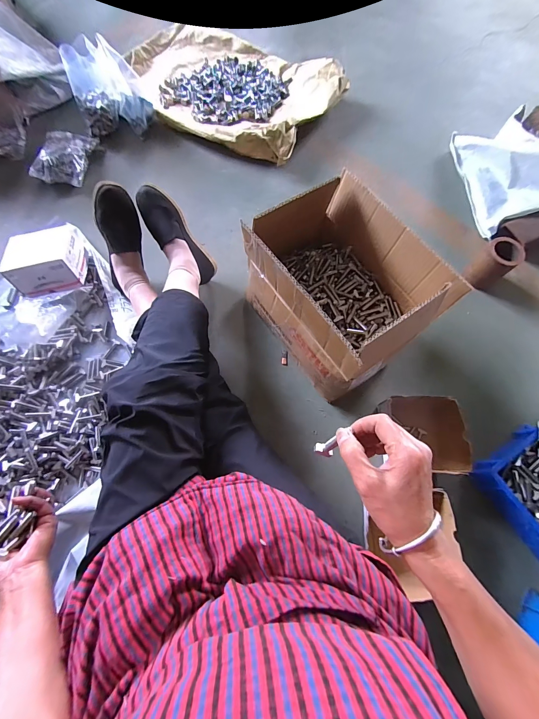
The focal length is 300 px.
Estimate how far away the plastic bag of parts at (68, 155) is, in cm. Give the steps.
Opposite edges: (76, 133), (52, 184)
Physical span ≈ 17.0 cm
Span in the image = √((76 − 52)² + (184 − 133)²) = 56 px
Depth = focal length × physical span / span in the image = 300 × 17.0 / 56 = 91.1 cm
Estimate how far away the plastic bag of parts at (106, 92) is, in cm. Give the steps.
Opposite edges: (95, 34), (143, 132)
Physical span ≈ 33.4 cm
Span in the image = √((143 − 95)² + (132 − 34)²) = 109 px
Depth = focal length × physical span / span in the image = 300 × 33.4 / 109 = 91.9 cm
